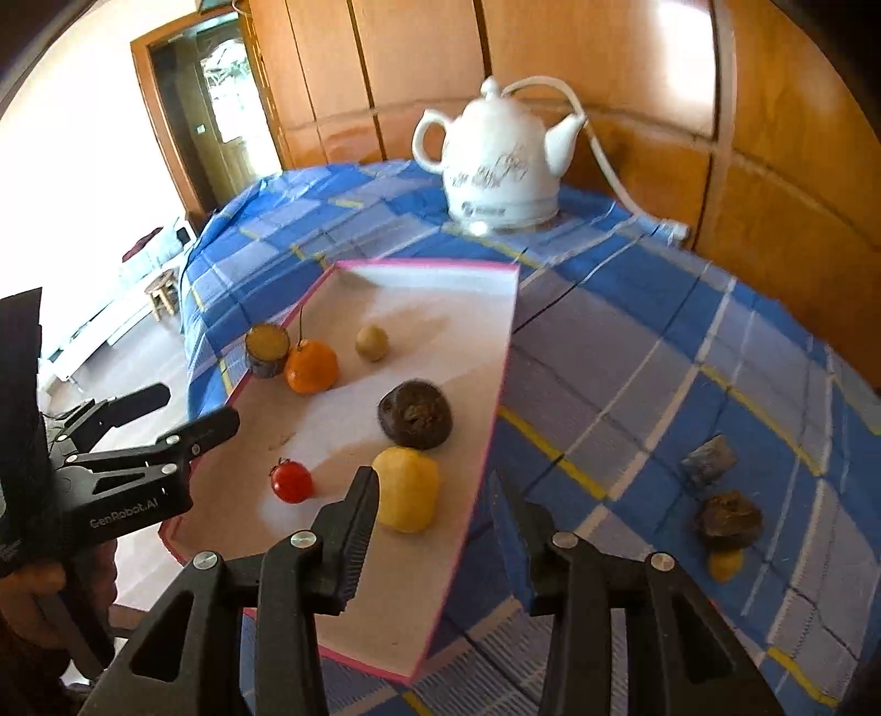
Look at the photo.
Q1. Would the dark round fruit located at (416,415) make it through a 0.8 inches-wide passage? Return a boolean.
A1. false

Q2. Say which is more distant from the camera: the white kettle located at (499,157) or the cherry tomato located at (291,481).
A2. white kettle

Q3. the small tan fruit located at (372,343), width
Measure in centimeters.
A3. 2.8

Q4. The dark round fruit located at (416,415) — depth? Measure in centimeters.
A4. 19.4

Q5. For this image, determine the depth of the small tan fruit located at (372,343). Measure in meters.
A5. 0.249

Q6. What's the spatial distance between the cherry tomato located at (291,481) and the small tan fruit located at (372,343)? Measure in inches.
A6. 4.6

